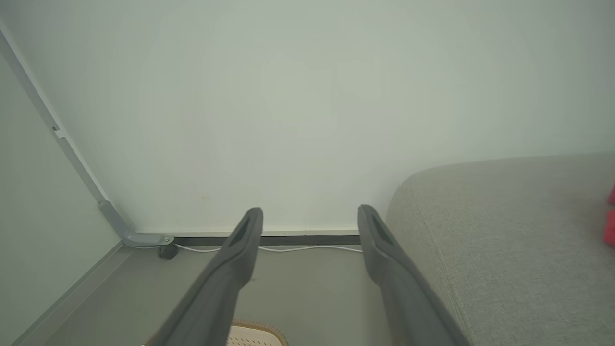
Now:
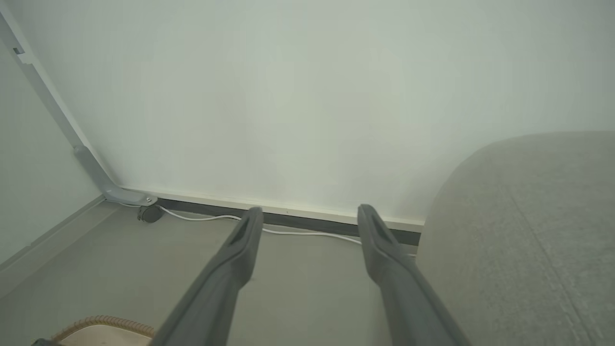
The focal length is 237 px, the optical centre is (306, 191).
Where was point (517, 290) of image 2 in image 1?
[415, 243]
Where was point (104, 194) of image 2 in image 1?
[123, 240]
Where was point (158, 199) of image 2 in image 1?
[174, 238]
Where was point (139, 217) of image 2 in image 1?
[160, 255]
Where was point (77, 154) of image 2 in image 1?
[101, 208]
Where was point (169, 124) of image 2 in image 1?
[189, 177]
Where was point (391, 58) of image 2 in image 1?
[349, 127]
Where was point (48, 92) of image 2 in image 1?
[77, 159]
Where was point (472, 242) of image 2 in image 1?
[401, 229]
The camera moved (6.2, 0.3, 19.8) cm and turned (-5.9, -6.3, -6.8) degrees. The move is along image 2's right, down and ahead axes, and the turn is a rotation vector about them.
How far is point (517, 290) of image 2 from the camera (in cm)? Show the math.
Same point in image 1: (415, 243)
Lens distortion: too large to triangulate
Estimated depth: about 13.8 cm
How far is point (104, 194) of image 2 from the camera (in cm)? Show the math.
Same point in image 1: (123, 240)
Lens distortion: small
Corrected for the turn = (123, 240) rotated by (5.9, 6.3, 6.8) degrees = (160, 194)
Shift in x = 160 - 104 = 56 px
Pixels from centre = 160 - 306 = -146 px
Depth = (focal length * move right - pixels from centre * move ahead) / shift = (237 * 6.2 - (-146) * 19.8) / 56 = (1469.4 - (-2890.8)) / 56 = 4360.2 / 56 = 77.9 cm
